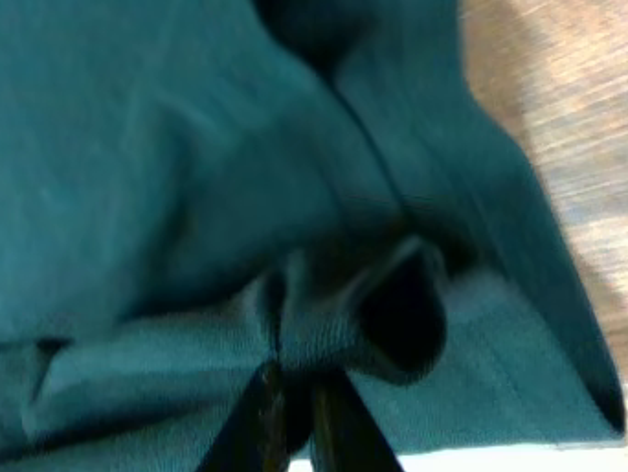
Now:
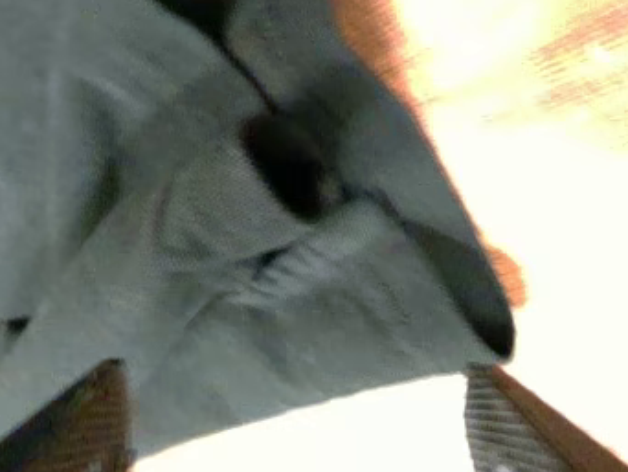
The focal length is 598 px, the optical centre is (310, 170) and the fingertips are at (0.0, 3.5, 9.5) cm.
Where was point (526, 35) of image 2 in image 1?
out of view
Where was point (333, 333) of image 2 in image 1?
[423, 390]
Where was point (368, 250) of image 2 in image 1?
[481, 318]
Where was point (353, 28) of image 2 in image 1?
[480, 88]
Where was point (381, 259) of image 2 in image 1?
[495, 327]
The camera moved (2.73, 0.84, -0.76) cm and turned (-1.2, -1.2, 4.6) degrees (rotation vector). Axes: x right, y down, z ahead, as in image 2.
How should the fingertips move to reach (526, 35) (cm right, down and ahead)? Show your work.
Same point in image 1: out of view, so can't triangulate
Estimated depth ≈ 11.8 cm
Right of the camera = (x − centre x) × depth / focal length = (526 − 310) × 11.8 / 598 = 4.3 cm
Down from the camera = (y − centre y) × depth / focal length = (35 − 170) × 11.8 / 598 = -2.7 cm
From the fingertips = (right, down, depth) − fingertips = (4.3, -2.7, 11.8) − (0.0, 3.5, 9.5) = (4.3, -6.2, 2.3) cm
Between the fingers? no
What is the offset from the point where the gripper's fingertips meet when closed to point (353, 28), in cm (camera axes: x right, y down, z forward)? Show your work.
Same point in image 1: (480, 88)
Lens distortion: small
Without the rotation = (480, 88) rotated by (1.2, 1.2, -4.6) degrees = (486, 61)
Shift in x = 486 − 353 = 133 px
Pixels from centre = 486 − 310 = 176 px
Depth = (focal length × move right − pixels from centre × move ahead) / shift = (598 × 2.73 − 176 × (-0.76)) / 133 = (1632.54 − (-133.76)) / 133 = 1766.3 / 133 = 13.3 cm
Right of the camera = (x − centre x) × depth / focal length = (353 − 310) × 13.3 / 598 = 1.0 cm
Down from the camera = (y − centre y) × depth / focal length = (28 − 170) × 13.3 / 598 = -3.2 cm
From the fingertips = (right, down, depth) − fingertips = (1.0, -3.2, 13.3) − (0.0, 3.5, 9.5) = (1.0, -6.7, 3.8) cm
Between the fingers? no
